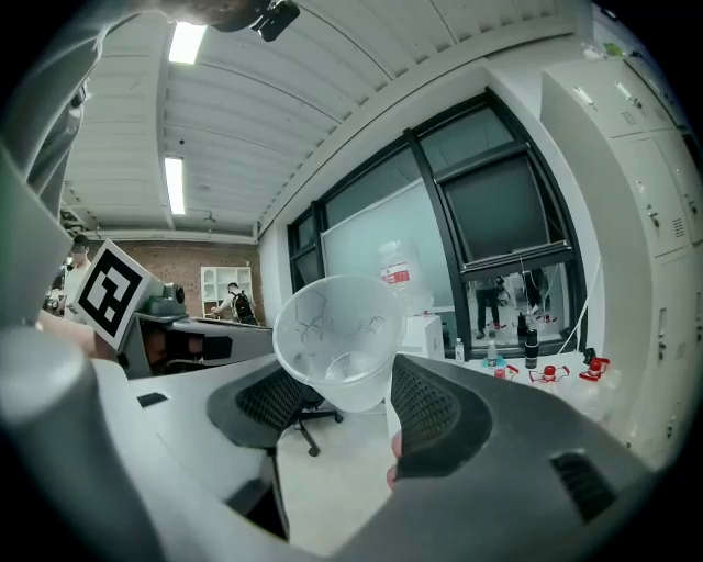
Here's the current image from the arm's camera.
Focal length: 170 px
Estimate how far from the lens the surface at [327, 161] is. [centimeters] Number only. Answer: 177.9
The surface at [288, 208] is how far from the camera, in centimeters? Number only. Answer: 257.0
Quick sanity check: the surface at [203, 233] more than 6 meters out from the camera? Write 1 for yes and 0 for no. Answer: 0
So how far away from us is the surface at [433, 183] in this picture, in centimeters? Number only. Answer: 121.1
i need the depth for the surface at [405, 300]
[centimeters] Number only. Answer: 86.4
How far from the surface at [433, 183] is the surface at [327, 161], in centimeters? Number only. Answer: 128.0
